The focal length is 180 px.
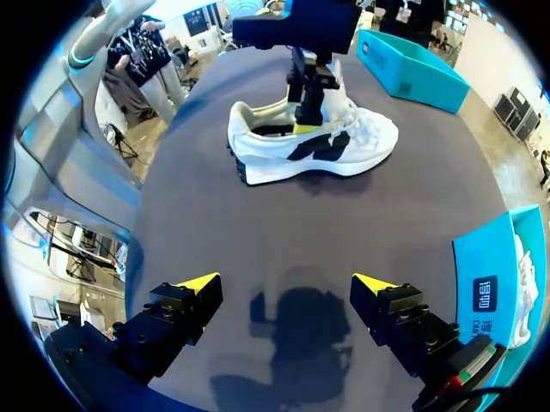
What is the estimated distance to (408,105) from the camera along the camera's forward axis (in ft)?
1.17

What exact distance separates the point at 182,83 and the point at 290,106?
2686mm

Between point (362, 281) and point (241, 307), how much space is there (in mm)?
193

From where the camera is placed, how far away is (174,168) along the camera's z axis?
0.33 meters

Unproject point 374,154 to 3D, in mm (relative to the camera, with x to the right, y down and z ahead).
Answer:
(136, -88, 250)

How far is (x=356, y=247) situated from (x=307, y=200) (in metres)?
0.10

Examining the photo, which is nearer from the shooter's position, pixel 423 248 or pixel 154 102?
pixel 423 248

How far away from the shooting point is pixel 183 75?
2.09m

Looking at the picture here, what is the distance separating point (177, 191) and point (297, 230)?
0.25 m

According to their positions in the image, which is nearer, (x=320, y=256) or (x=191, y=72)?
(x=320, y=256)

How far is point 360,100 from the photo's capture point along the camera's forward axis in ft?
1.19

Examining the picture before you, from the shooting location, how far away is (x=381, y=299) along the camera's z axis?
0.07 m

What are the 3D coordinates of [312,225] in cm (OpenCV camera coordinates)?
(3.7, 2.1, 26.0)

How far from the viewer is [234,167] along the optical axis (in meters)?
0.31

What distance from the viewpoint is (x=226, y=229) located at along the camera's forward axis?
0.27 m

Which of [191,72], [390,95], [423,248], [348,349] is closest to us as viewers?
[348,349]

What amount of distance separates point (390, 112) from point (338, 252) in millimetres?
370

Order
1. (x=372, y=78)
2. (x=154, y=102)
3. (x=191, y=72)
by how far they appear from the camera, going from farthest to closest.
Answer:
(x=191, y=72)
(x=154, y=102)
(x=372, y=78)

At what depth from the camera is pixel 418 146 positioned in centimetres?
29.9

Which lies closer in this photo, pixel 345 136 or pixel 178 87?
pixel 345 136

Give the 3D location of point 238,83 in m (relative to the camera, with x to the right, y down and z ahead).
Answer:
(-0.151, -0.397, 0.446)

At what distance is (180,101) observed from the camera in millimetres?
1279

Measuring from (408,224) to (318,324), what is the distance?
8.07 inches
